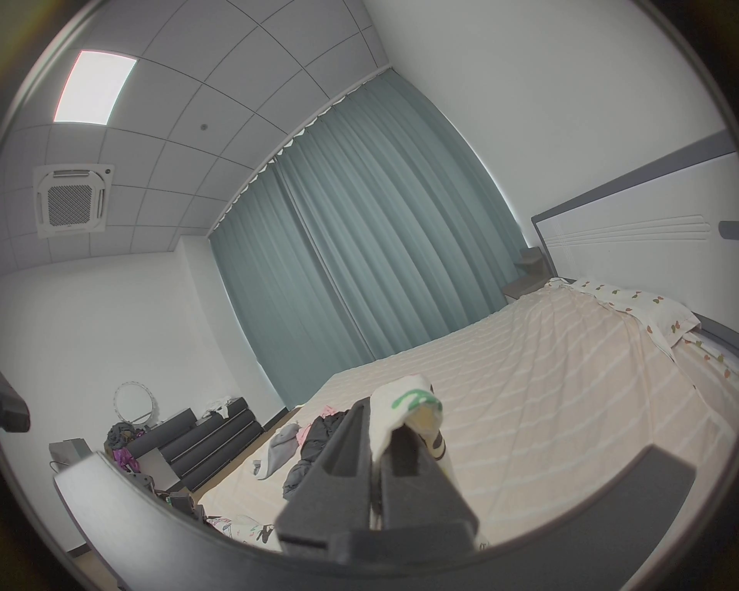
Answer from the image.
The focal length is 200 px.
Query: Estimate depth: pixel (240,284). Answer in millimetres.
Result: 2401
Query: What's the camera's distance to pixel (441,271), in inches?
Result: 63.5
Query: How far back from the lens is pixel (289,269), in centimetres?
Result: 209.9
